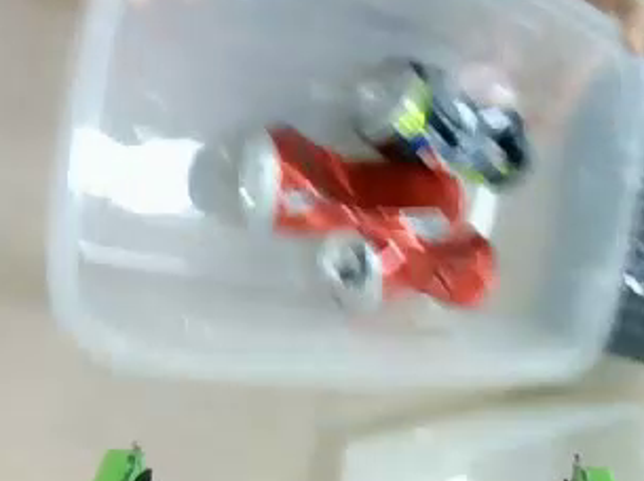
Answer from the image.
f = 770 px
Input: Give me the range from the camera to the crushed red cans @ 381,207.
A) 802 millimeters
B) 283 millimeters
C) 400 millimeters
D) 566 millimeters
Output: C
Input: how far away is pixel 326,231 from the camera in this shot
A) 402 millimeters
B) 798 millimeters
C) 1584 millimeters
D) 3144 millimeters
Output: A
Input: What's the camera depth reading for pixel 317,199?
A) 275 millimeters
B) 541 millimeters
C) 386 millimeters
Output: C
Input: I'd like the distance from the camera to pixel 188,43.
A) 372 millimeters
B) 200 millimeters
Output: A
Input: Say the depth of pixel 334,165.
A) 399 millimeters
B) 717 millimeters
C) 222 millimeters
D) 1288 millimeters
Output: A
